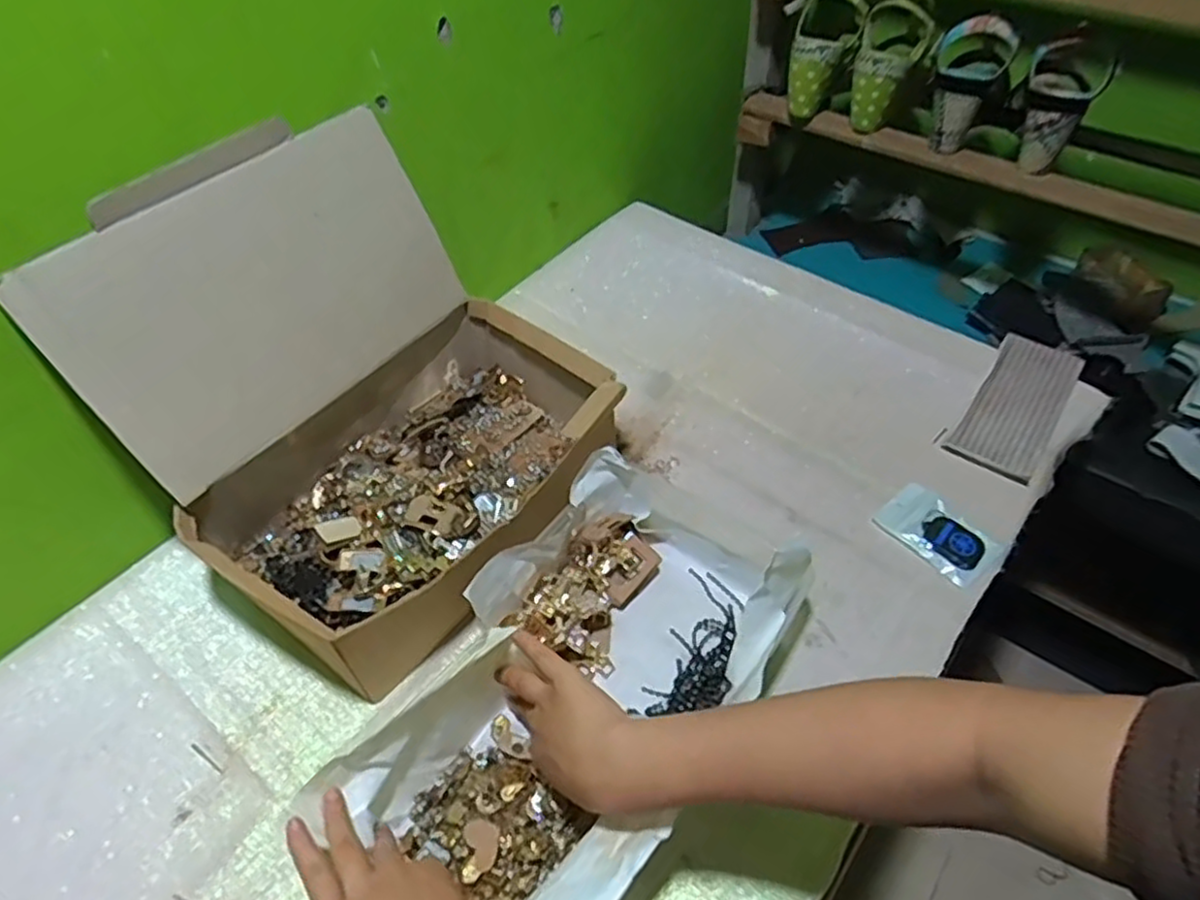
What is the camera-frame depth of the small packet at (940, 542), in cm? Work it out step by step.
Opposite edges: (893, 496), (995, 572)
Actual size parallel to the image plane ~ 11.5 cm
Size in the image = sqrt((995 - 893)**2 + (572 - 496)**2) = 127 px
Focal length ~ 720 px
Depth = focal length * actual size / size in the image = 720 * 11.5 / 127 = 65.2 cm
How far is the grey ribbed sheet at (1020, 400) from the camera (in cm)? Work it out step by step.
Opposite edges: (1040, 343), (984, 467)
Actual size parallel to the image plane ~ 13.9 cm
Size in the image = sqrt((1040 - 984)**2 + (467 - 343)**2) = 136 px
Depth = focal length * actual size / size in the image = 720 * 13.9 / 136 = 73.6 cm
